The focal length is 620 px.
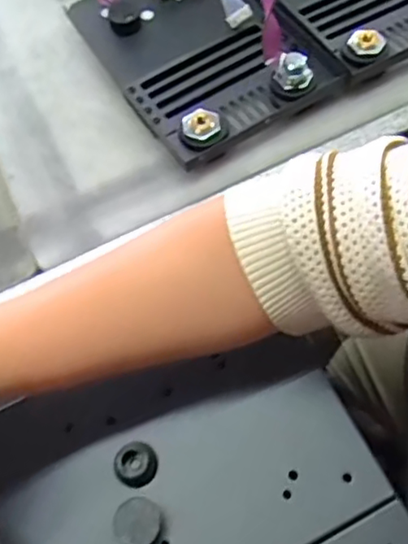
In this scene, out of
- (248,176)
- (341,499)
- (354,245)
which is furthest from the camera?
(248,176)

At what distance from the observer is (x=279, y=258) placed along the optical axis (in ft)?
1.02

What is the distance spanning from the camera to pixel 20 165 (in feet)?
1.63

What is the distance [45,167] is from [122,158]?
63 mm

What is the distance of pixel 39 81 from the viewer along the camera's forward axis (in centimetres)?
53.4

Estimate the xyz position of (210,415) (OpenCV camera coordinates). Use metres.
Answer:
(0.004, 0.085, 0.376)

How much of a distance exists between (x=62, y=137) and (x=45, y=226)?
0.09 meters

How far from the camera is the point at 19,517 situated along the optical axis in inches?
14.19

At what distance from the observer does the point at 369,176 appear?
0.952 ft

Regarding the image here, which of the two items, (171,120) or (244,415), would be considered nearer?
(244,415)

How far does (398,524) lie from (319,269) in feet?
0.49

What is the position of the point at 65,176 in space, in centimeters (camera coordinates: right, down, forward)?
(-10.9, -7.6, 48.7)

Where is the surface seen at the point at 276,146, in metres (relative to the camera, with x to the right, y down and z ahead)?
(0.056, -0.096, 0.465)

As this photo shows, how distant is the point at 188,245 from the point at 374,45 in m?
0.28

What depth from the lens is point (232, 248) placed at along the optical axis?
313mm

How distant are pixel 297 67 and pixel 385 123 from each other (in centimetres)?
8.2

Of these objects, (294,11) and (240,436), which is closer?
(240,436)

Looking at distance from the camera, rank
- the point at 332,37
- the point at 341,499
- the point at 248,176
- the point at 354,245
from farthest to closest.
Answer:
the point at 332,37 → the point at 248,176 → the point at 341,499 → the point at 354,245

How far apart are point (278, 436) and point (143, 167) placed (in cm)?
22.8

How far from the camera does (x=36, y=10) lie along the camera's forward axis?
0.57m

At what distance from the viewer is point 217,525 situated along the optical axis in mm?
351

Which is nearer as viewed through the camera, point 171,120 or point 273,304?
point 273,304

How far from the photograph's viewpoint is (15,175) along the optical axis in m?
0.49
